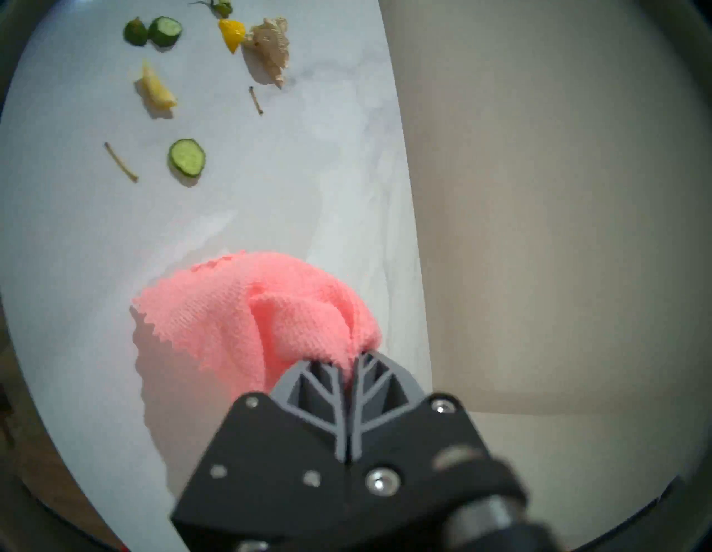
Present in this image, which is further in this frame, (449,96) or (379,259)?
(449,96)

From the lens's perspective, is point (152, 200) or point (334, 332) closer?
point (334, 332)

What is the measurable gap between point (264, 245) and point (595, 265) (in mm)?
1015

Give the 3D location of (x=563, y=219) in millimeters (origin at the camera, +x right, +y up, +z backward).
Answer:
(672, 168, -777)

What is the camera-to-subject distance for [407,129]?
2.954ft

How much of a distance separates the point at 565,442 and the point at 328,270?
3.901ft

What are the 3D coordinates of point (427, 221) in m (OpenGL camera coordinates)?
(0.273, 0.184, -0.963)

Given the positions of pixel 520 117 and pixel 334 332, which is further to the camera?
pixel 520 117

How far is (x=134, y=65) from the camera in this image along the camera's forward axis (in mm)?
142

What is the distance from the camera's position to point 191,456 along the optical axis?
16.8cm

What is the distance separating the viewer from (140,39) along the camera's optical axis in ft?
0.456

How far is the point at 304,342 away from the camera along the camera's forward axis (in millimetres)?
101

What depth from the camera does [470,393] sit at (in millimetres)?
1080

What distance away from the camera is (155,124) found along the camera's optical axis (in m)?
0.163

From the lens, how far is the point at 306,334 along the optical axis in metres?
0.103

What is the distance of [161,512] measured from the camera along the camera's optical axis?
138 mm

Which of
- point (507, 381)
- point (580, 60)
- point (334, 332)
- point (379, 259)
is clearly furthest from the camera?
point (507, 381)

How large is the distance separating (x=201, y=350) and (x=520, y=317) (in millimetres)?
1053

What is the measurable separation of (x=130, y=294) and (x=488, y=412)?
130.6 centimetres

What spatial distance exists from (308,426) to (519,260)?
994 mm

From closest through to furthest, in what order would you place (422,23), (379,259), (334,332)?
(334,332) → (379,259) → (422,23)

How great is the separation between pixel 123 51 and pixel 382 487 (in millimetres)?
263

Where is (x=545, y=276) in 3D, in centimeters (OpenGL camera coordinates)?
(65.2, -1.6, -84.9)
